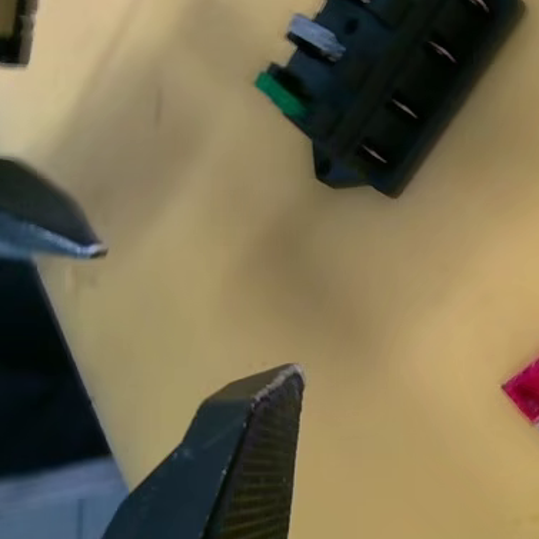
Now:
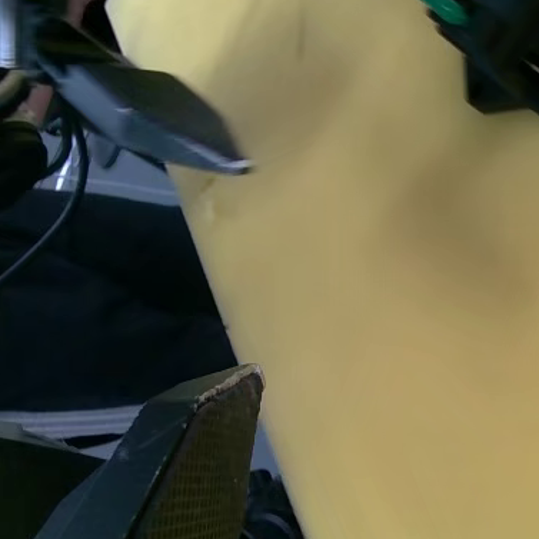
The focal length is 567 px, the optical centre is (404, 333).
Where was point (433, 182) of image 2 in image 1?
[290, 253]
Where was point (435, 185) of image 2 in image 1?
[292, 255]
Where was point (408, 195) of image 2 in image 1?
[266, 265]
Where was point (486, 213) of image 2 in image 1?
[340, 283]
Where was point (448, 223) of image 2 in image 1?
[305, 293]
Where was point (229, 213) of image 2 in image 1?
[87, 281]
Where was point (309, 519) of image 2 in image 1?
out of view
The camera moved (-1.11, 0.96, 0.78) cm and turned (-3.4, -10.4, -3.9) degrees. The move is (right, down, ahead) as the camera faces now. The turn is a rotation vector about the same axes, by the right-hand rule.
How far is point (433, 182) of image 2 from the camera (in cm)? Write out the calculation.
In image 1: (290, 253)
Lens distortion: small
Corrected for the turn = (290, 253) rotated by (3.4, 10.4, 3.9) degrees = (400, 216)
Disparity in y = 216 - 182 = 34 px
Pixels from centre = 216 - 333 = -117 px
Depth = (focal length * move down - pixels from centre * move ahead) / disparity = (567 * 0.96 - (-117) * 0.78) / 34 = (544.32 - (-91.26)) / 34 = 635.58 / 34 = 18.7 cm
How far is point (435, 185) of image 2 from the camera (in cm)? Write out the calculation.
In image 1: (292, 255)
Lens distortion: small
Corrected for the turn = (292, 255) rotated by (3.4, 10.4, 3.9) degrees = (402, 218)
Disparity in x = 402 - 435 = -33 px
Pixels from centre = 402 - 404 = -2 px
Depth = (focal length * move right - pixels from centre * move ahead) / disparity = (567 * (-1.11) - (-2) * 0.78) / (-33) = (-629.37 - (-1.56)) / (-33) = -627.81 / (-33) = 19.0 cm
